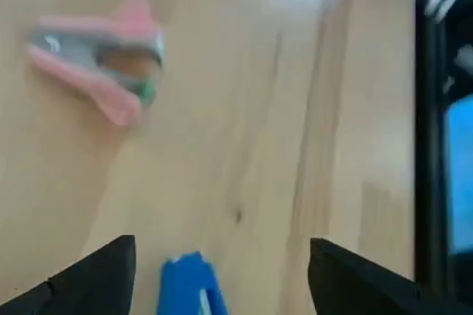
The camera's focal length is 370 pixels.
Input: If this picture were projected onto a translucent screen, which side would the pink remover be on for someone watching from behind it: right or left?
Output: right
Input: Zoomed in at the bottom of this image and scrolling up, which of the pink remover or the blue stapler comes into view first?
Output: the blue stapler
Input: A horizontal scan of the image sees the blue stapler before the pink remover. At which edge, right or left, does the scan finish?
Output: left
